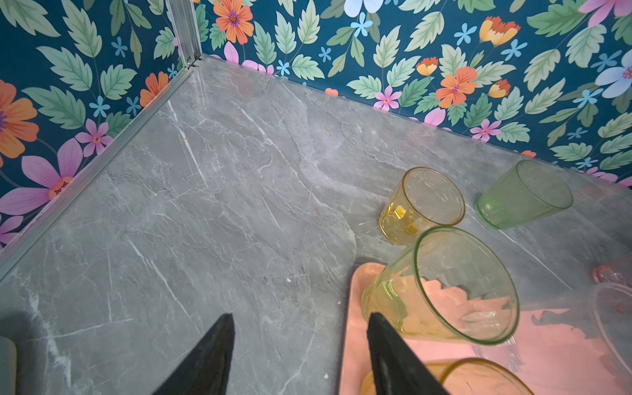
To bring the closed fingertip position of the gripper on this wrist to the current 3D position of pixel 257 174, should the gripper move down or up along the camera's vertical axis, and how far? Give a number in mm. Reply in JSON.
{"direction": "up", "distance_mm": 89}

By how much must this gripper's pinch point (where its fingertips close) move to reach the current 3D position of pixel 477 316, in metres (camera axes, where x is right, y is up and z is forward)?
(0.147, -0.040, 0.091)

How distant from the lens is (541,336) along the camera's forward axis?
0.992 feet

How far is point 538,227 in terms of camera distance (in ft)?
1.346

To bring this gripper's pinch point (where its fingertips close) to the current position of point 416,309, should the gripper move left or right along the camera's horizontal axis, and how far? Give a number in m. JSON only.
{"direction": "right", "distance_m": 0.087}

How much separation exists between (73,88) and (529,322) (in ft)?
2.409

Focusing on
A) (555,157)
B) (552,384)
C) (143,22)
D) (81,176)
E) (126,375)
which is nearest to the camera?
(126,375)

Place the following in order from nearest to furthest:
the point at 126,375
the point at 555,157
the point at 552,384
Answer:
the point at 126,375 < the point at 552,384 < the point at 555,157

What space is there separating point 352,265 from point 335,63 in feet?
1.358

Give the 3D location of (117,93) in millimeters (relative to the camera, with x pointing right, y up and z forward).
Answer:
(-336, 181, 402)

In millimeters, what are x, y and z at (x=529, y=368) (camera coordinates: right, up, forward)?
(287, -199, 280)

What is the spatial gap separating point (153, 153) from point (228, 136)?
119 mm

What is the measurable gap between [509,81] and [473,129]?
0.360 ft

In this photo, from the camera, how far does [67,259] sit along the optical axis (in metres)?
0.260

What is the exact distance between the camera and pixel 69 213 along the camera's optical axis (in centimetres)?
28.7

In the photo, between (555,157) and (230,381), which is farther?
(555,157)

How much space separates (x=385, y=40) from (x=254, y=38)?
0.282 metres

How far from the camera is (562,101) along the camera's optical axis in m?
0.452

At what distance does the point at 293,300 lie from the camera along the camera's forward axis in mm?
278

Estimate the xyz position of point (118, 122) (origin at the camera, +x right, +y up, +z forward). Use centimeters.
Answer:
(-34.7, 13.6, 41.6)

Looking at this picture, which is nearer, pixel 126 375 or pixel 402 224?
pixel 126 375

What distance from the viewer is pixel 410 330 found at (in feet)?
0.637

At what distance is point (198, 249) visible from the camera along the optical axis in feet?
0.952

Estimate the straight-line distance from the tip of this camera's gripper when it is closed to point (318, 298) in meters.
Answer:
0.202

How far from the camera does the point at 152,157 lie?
35.0cm

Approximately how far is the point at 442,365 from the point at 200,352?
0.152 m

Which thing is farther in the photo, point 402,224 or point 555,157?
point 555,157
